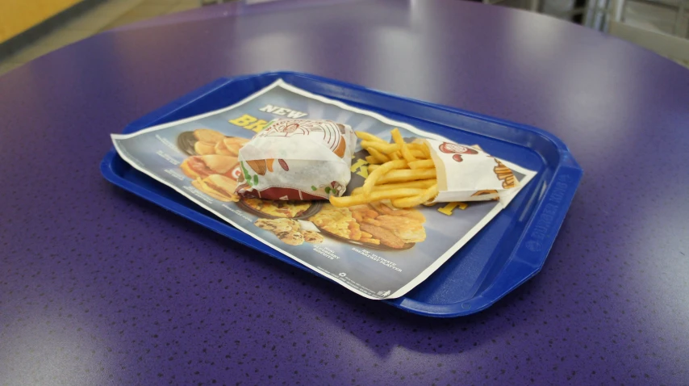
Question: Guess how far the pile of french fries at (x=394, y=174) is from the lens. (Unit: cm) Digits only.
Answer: 63.2

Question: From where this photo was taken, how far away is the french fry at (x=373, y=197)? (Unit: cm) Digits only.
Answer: 60.6

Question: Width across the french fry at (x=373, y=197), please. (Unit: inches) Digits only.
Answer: 0.3

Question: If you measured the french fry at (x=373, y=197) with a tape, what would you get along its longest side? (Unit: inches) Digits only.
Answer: 3.2

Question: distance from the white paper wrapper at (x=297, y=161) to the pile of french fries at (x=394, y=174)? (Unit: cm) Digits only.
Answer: 9.0

